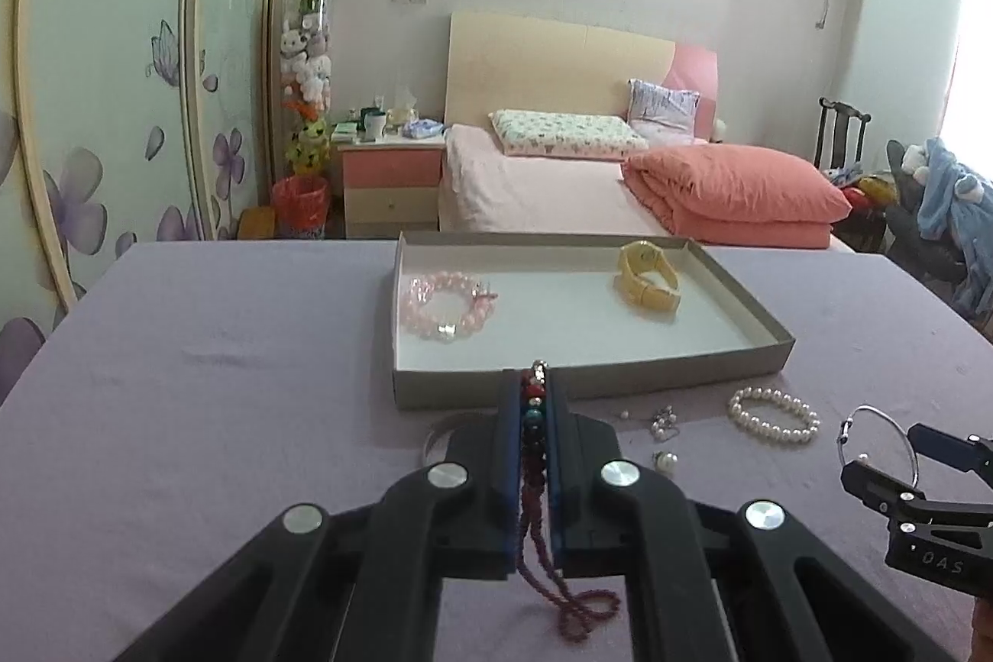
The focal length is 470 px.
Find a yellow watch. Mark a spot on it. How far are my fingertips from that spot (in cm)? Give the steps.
Where the fingertips would meet: at (531, 391), depth ≈ 13.1 cm
Yellow watch: at (638, 258), depth ≈ 48.2 cm
Forward = object depth − fingertip depth = 48.2 − 13.1 = 35.1 cm
Right of the fingertips ≈ 11.0 cm
Down from the fingertips ≈ -4.6 cm
Total distance = √(forward² + right² + down²) = √(35.1² + 11.0² + (-4.6)²) = 37.1 cm
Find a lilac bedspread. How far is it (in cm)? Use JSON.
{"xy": [213, 389], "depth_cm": 27.6}
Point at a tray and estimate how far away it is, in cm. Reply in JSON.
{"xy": [561, 313], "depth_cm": 42.1}
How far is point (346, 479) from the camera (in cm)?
24.0
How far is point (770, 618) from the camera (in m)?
0.044
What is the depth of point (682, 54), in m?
2.270
